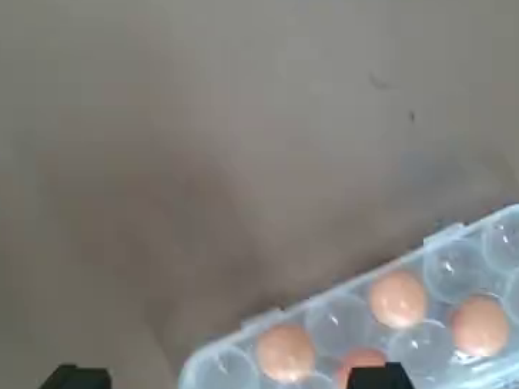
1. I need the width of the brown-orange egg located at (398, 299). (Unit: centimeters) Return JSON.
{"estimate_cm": 3.9}
